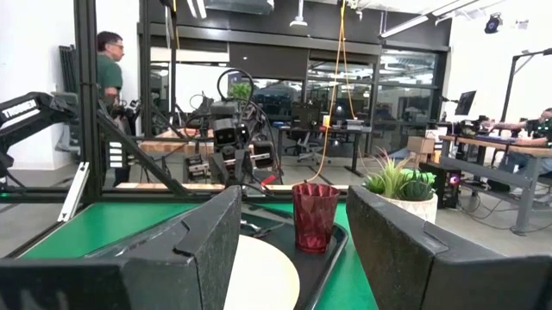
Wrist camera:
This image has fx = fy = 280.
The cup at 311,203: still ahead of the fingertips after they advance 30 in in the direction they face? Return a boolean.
false
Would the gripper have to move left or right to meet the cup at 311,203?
Right for the cup at 311,203.
